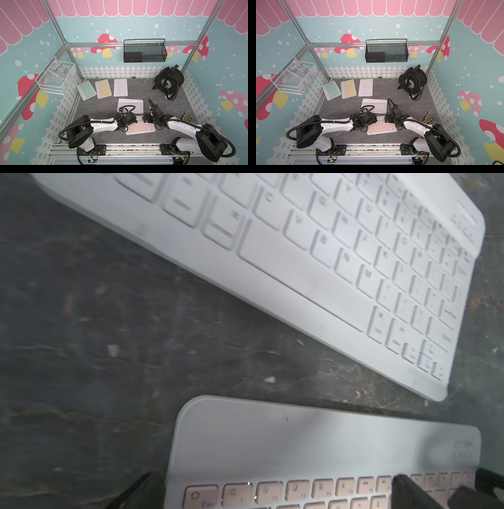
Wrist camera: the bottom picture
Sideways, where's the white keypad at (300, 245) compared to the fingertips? right by 1.3 centimeters
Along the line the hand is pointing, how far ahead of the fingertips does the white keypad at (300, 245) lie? about 7.5 centimeters
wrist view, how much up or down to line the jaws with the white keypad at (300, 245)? up by 8.1 centimeters
